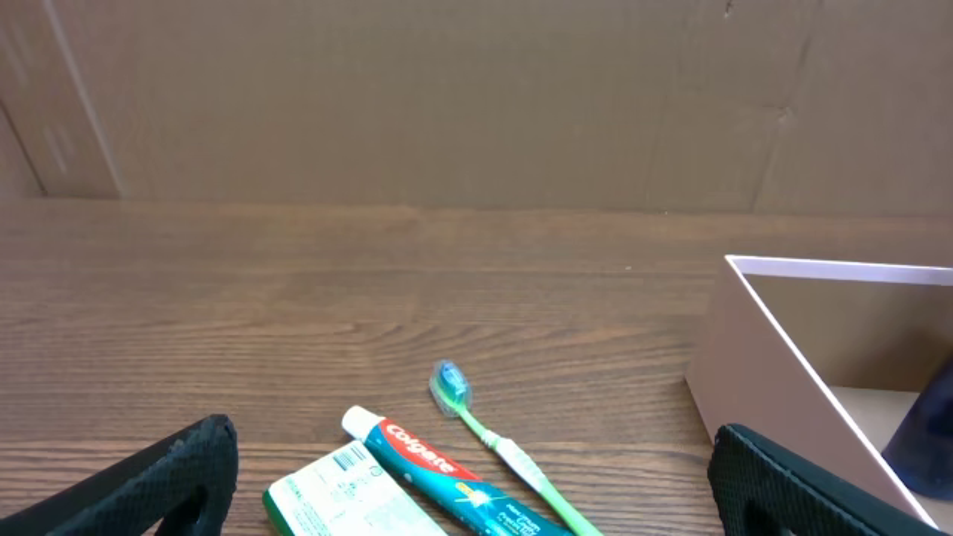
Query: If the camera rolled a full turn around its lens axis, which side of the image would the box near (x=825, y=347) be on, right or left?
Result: Right
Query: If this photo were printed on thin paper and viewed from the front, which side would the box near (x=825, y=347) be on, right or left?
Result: Right
